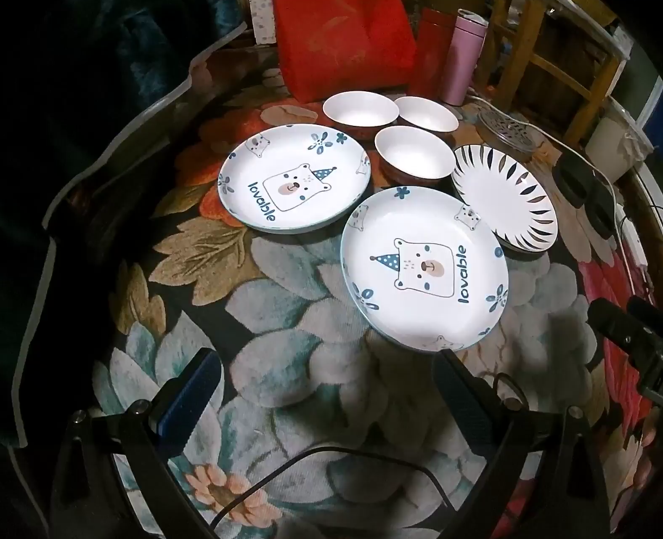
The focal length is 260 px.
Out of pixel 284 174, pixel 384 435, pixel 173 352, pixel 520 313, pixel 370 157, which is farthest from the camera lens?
pixel 370 157

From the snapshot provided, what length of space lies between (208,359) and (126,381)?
0.776 ft

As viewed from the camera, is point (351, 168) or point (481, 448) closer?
point (481, 448)

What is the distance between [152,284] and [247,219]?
0.143 m

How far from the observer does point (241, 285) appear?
26.1cm

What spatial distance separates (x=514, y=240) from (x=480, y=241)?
76 mm

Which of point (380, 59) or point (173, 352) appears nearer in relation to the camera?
point (173, 352)

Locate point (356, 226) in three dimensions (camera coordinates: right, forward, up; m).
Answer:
(0.025, 0.264, 0.044)

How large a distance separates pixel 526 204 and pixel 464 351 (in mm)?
270

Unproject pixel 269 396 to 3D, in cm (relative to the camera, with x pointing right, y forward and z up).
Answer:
(-5.8, 21.4, -11.7)

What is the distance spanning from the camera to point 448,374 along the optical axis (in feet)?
0.296

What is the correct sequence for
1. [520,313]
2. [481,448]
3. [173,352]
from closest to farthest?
[481,448] → [173,352] → [520,313]

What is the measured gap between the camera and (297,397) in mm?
215

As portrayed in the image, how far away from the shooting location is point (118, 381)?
205mm

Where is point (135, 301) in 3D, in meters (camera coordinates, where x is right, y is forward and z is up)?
(-0.239, 0.248, -0.037)

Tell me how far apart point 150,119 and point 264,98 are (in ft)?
0.755

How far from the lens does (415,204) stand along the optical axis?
0.933 ft

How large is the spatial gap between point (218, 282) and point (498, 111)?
681 mm

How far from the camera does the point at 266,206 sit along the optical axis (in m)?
0.296

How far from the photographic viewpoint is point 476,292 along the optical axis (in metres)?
0.251

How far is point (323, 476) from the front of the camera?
7.17 inches

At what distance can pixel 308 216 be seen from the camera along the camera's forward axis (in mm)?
289

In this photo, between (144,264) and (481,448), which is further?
(144,264)
